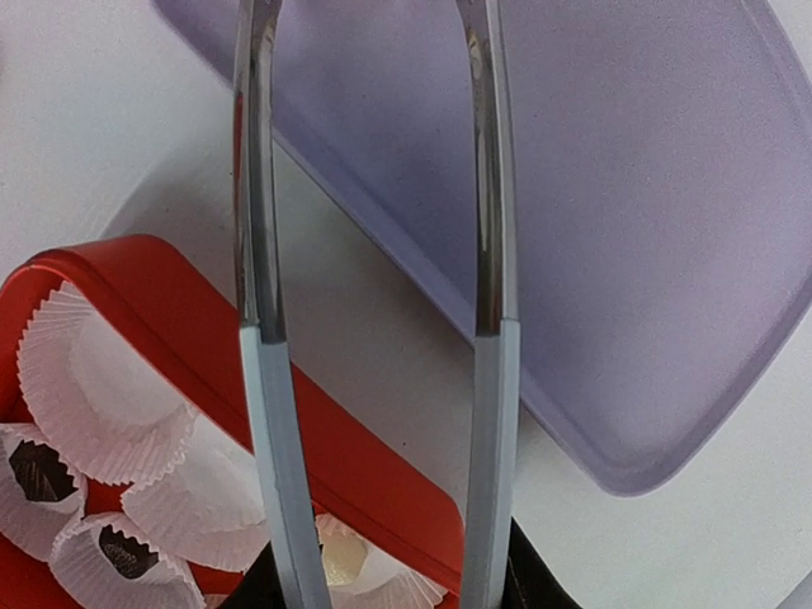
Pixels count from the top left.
vertical offset, wrist-cam image, gripper line to the purple tray seen at (x=664, y=111)
Don't use digits.
four inches up

By how much, and which way, is the orange tray seen at (x=175, y=320) off to the side of the gripper? Don't use digits.
two inches to the left

By how much, and which way, is the purple tray seen at (x=664, y=111) off to the side of the gripper? Don't use digits.
four inches to the right

The orange tray seen at (x=175, y=320): still ahead of the fingertips after they advance 2 inches in the direction they face? Reply YES or NO.
NO

How far does the hand need to go straight ahead to be even with the purple tray seen at (x=664, y=111)? Don't use digits.
four inches

